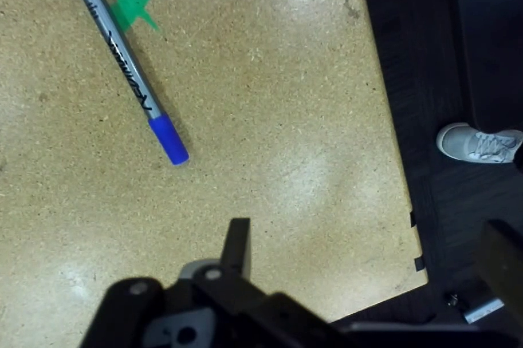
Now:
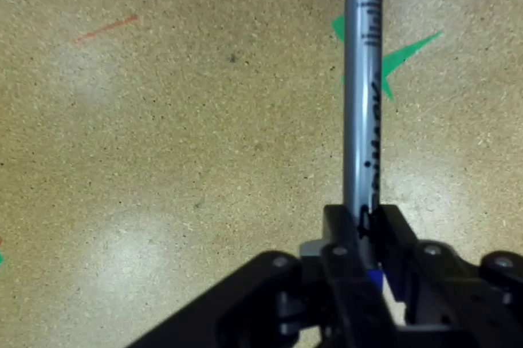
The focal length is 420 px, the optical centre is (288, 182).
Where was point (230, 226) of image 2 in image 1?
[42, 184]
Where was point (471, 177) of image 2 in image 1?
[256, 93]
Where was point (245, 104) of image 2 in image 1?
[15, 55]
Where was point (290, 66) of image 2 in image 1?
[47, 9]
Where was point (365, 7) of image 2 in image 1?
out of view
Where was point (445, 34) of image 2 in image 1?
out of view
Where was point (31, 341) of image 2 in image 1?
out of view
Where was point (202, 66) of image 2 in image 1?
out of view
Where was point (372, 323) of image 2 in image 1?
on the gripper
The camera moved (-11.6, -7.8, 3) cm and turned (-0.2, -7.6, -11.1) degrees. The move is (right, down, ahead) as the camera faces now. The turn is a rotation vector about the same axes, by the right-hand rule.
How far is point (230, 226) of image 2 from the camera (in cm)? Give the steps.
In image 1: (42, 184)
Lens distortion: small
Corrected for the turn = (42, 184) rotated by (0.2, 7.6, 11.1) degrees = (115, 143)
Parallax in x = 115 − 230 = -115 px
Pixels from centre = 115 − 288 = -173 px
Depth = (focal length × move right − pixels from centre × move ahead) ÷ parallax = (420 × (-11.6) − (-173) × 3) ÷ (-115) = (-4872 − (-519)) ÷ (-115) = -4353 ÷ (-115) = 37.9 cm
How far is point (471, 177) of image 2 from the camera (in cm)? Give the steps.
In image 1: (256, 93)
Lens distortion: small
Corrected for the turn = (256, 93) rotated by (0.2, 7.6, 11.1) degrees = (329, 92)
Parallax in x = 329 − 471 = -142 px
Pixels from centre = 329 − 288 = 41 px
Depth = (focal length × move right − pixels from centre × move ahead) ÷ parallax = (420 × (-11.6) − 41 × 3) ÷ (-142) = (-4872 − 123) ÷ (-142) = -4995 ÷ (-142) = 35.2 cm
